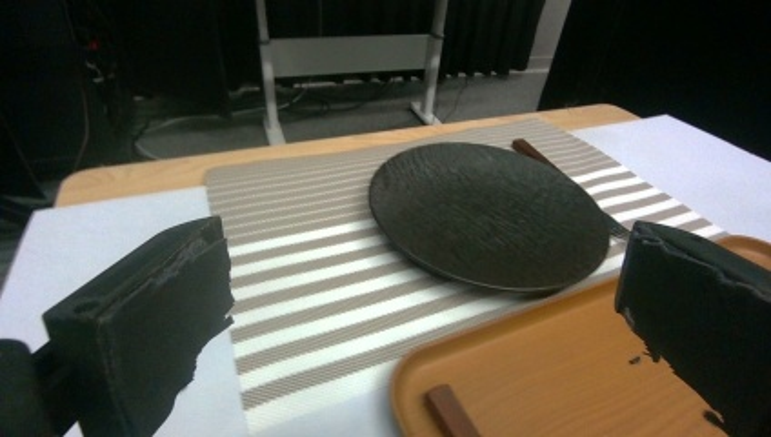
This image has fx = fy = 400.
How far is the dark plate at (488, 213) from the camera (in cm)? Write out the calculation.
Actual span ≈ 20.4 cm
Edge pixels: (369, 186), (607, 246)
Span in pixels = √((607 − 369)² + (246 − 186)²) = 245 px
Distance from the camera = focal length × actual span ÷ span in pixels = 400 × 20.4 ÷ 245 = 33.3 cm
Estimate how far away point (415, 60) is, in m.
1.871
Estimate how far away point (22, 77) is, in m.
1.082
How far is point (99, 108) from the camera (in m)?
1.221
